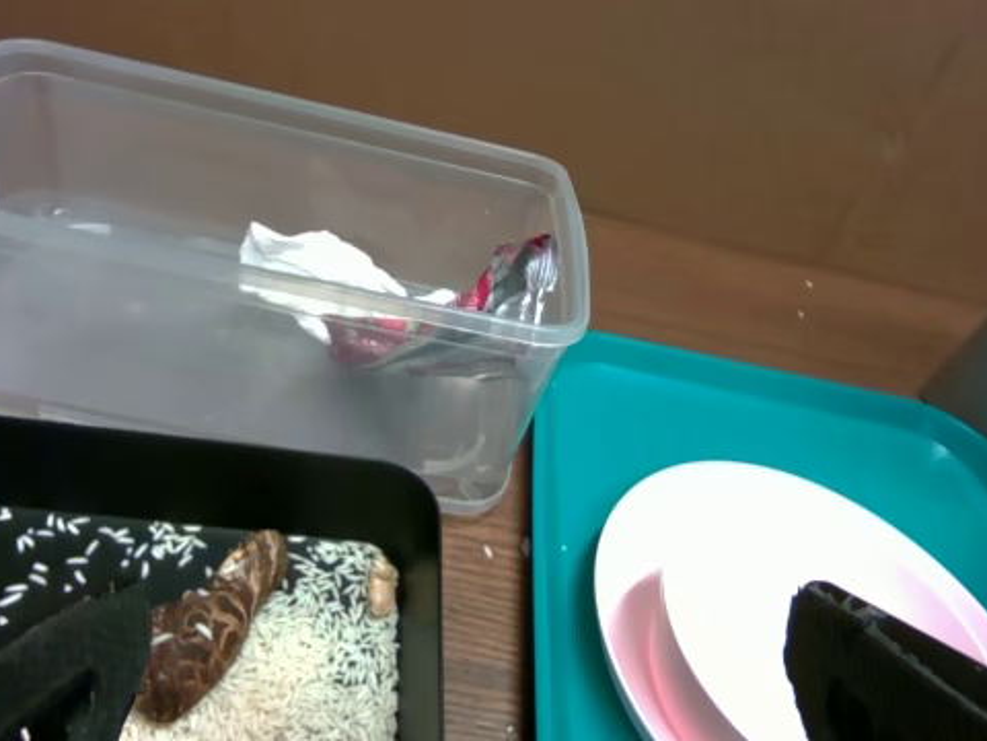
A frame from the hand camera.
The straight-line distance between the gripper tips and the rice near (307, 688) is 15.9 cm.
The straight-line distance between the gripper tips and the teal tray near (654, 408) is 32.0 cm.
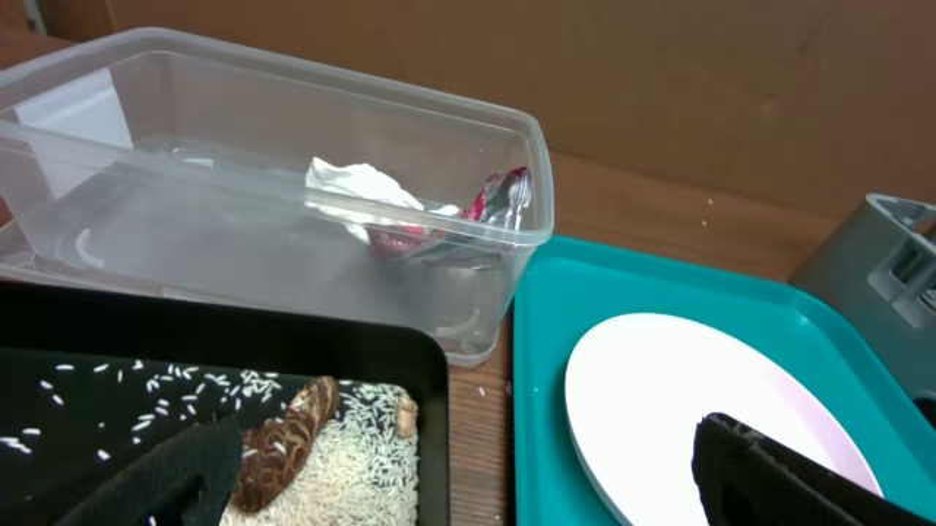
The straight-line distance between the gripper tips and the black tray near (73, 322) is 24.8 cm.
The straight-line distance between the gripper tips and the teal tray near (590, 282) is 32.3 cm.
